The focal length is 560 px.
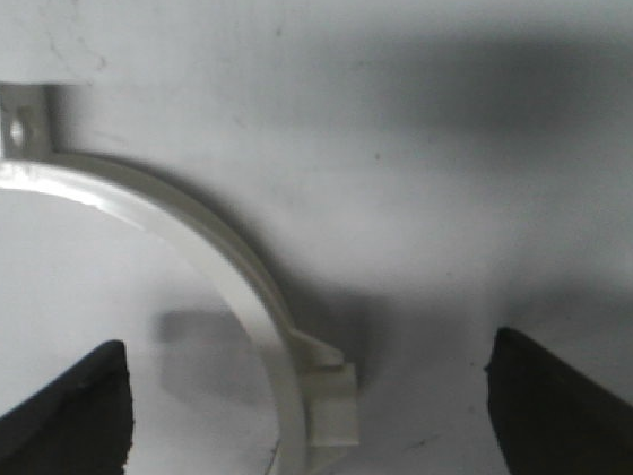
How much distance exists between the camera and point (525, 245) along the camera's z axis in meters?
0.137

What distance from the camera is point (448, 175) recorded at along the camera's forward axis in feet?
0.436

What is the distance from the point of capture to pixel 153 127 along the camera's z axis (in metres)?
0.129

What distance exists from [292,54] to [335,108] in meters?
0.015

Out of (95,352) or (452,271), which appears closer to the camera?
(95,352)

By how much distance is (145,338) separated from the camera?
0.140 meters

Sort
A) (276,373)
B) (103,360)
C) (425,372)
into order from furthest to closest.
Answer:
(425,372)
(276,373)
(103,360)

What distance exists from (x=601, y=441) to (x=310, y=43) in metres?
0.096

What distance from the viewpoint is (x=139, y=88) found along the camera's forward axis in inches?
5.02

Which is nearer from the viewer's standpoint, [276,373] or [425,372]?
[276,373]

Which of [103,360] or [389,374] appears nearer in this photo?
[103,360]

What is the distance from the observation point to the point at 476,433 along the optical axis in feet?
0.480

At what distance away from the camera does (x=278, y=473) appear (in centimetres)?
12.8

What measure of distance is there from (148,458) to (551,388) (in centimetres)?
10.4

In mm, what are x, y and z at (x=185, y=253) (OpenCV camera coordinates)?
(-27, 3, 115)

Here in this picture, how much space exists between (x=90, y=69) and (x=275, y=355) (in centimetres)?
7.7

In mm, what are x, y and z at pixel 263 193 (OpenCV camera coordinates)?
(-13, -10, 133)

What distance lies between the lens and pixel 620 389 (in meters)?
0.144

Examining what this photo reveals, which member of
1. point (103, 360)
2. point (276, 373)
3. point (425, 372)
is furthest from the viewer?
point (425, 372)

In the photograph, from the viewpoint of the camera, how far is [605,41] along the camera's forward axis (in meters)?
0.128

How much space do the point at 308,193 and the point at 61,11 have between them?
6.9cm

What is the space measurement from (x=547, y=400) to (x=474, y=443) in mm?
59

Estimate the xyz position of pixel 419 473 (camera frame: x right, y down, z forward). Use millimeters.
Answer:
(27, 62, 149)
